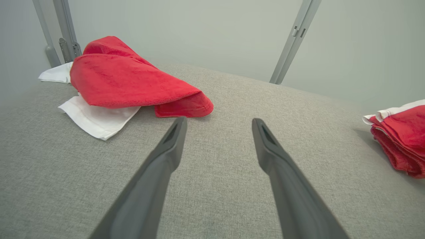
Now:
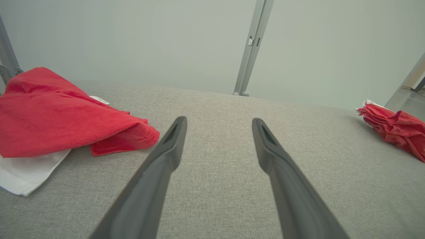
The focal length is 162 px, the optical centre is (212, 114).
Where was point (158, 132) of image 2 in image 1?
[212, 104]
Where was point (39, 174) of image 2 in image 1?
[113, 125]
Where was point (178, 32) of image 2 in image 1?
[223, 17]
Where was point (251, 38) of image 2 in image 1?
[295, 28]
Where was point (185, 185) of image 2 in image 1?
[236, 153]
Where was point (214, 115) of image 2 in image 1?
[258, 98]
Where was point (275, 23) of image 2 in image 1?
[324, 14]
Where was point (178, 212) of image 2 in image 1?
[231, 173]
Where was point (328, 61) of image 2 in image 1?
[377, 60]
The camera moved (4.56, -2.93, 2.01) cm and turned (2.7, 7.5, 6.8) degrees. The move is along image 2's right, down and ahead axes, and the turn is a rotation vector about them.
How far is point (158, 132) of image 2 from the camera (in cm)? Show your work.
Same point in image 1: (212, 104)
Lens distortion: small
Corrected for the turn = (212, 104) rotated by (-2.7, -7.5, -6.8) degrees = (190, 113)
Disparity in x = 190 - 158 = 32 px
Pixels from centre = 190 - 212 = -22 px
Depth = (focal length × move right - pixels from centre × move ahead) / disparity = (162 × 4.56 - (-22) × 2.01) / 32 = (738.72 - (-44.22)) / 32 = 782.94 / 32 = 24.5 cm
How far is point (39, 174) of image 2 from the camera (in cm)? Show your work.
Same point in image 1: (113, 125)
Lens distortion: too large to triangulate
Estimated depth ≈ 18.0 cm
